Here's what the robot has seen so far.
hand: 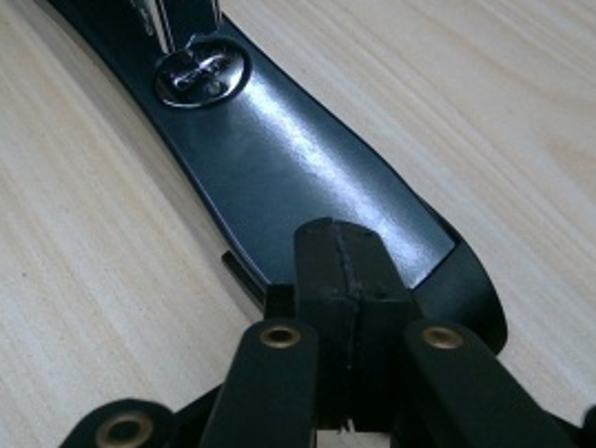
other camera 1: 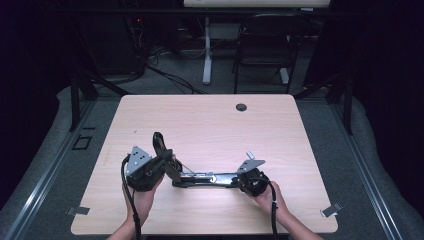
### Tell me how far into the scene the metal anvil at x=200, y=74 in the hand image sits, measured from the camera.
0.136 metres.

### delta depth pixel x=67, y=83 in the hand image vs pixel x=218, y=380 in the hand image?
0.037 metres.

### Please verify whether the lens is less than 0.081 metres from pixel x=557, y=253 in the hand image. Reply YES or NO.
NO.

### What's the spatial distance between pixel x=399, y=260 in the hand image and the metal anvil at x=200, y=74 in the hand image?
0.075 metres.

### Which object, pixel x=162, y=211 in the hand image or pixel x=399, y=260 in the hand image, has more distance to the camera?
Pixel x=162, y=211 in the hand image.

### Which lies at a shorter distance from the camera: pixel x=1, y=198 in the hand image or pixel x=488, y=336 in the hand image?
Pixel x=488, y=336 in the hand image.

